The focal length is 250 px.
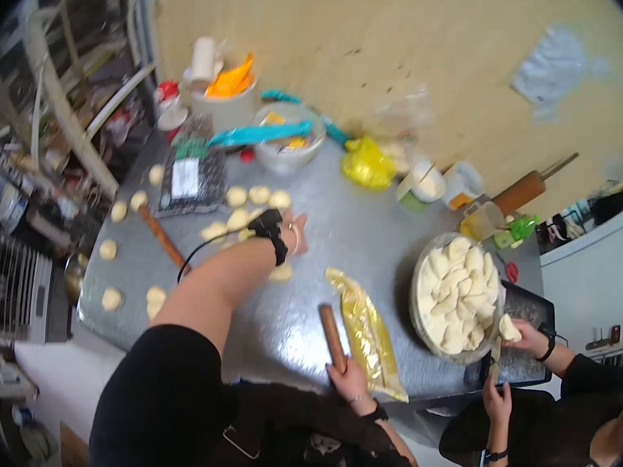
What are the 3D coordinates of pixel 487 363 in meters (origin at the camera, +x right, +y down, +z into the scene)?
(0.566, 0.423, 0.576)

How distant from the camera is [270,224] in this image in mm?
437

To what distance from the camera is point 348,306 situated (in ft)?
1.881

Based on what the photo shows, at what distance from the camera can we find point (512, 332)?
0.429m

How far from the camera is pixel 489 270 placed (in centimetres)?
58.8

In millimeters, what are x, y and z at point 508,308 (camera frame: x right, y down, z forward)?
(776, 297, 726)

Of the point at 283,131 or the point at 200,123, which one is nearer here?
the point at 200,123

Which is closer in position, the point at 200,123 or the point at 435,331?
the point at 200,123

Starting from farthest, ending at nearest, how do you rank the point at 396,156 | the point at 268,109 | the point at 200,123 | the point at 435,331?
the point at 396,156 > the point at 268,109 > the point at 435,331 > the point at 200,123

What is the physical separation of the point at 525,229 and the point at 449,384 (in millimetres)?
608

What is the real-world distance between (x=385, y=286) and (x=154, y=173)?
729mm

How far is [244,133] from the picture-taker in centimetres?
59.2

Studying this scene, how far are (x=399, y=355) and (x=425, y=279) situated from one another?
0.719 ft

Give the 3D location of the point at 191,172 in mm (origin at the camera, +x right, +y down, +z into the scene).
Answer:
(-298, -150, 560)

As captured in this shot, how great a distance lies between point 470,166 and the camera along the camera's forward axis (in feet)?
2.557

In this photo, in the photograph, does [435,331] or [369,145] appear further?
[369,145]

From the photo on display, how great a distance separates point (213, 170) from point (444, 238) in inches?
25.26

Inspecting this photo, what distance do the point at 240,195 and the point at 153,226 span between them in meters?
0.251

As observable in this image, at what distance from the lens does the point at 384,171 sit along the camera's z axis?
2.344 feet

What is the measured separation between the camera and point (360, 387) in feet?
1.511

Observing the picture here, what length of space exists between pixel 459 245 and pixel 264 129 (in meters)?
0.631

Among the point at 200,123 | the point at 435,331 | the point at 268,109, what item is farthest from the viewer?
the point at 268,109

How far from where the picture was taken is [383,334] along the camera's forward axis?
555 millimetres
